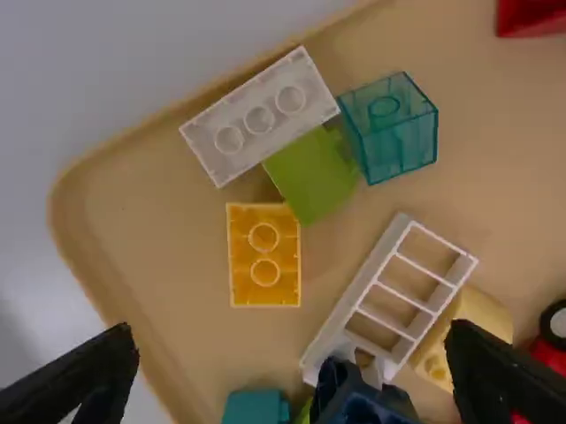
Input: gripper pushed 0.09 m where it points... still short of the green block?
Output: No
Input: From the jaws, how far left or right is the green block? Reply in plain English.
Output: Compared with the fingertips, the green block sits off to the side by 0.008 m to the right.
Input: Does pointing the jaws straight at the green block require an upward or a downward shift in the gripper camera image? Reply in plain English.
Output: For the fingers to point right at the green block, the wrist-cam view says move up.
